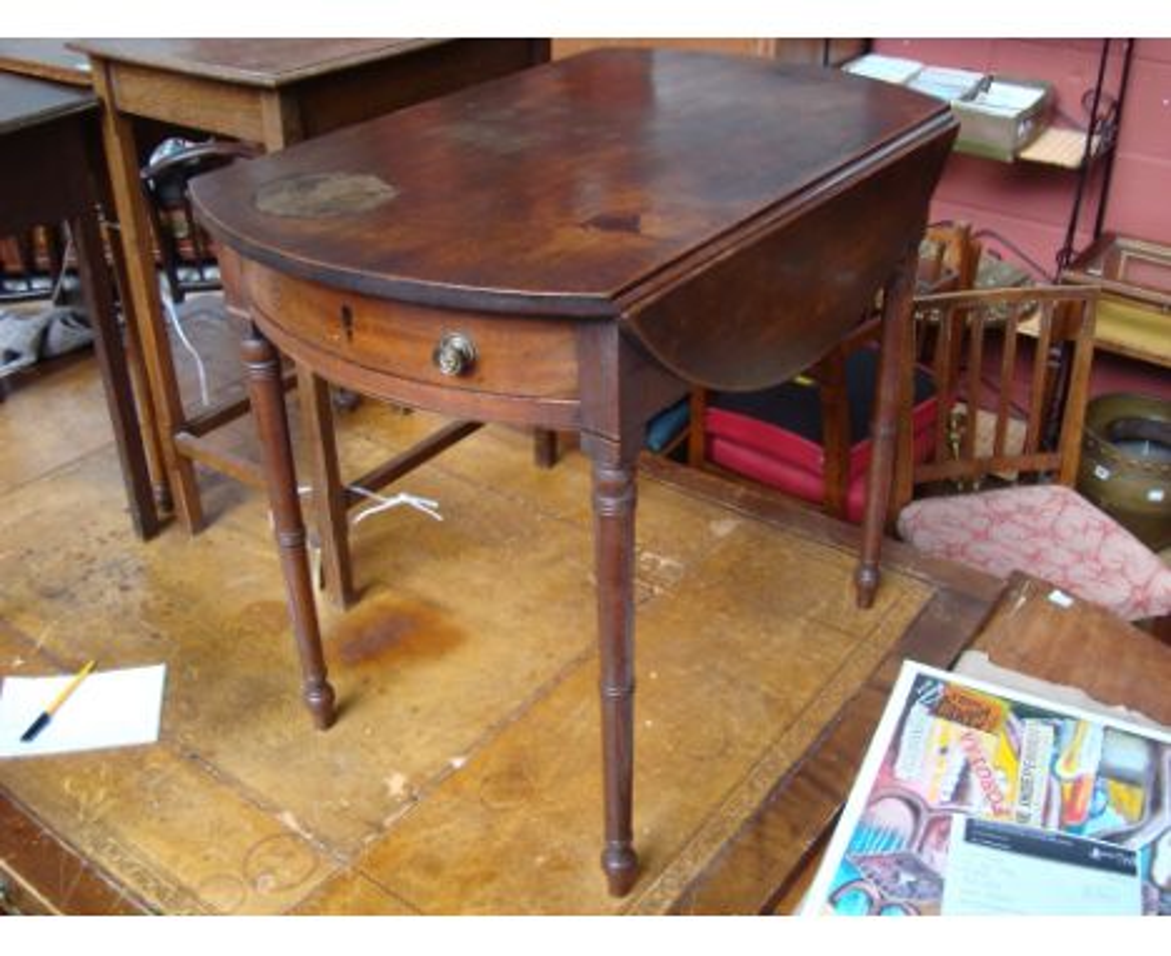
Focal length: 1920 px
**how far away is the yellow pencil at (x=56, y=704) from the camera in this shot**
238.5cm

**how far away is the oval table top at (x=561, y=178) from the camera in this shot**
202.8cm

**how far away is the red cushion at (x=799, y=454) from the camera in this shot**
307.3cm

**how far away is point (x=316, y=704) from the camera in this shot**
232.1cm

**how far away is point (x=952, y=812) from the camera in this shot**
213.0cm

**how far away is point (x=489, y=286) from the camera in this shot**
178.6cm

